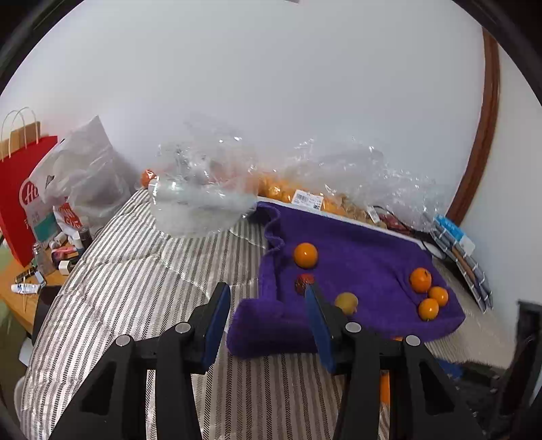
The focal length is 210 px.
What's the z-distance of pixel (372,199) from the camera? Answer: 42.9 centimetres.
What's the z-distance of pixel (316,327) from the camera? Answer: 9.1 centimetres.
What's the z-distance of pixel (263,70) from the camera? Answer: 33.5 centimetres.
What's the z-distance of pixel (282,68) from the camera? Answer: 33.6 centimetres.
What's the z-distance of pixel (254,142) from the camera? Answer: 42.1 centimetres.
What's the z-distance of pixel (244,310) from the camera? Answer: 15.3 centimetres.
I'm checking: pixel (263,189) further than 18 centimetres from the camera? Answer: Yes.
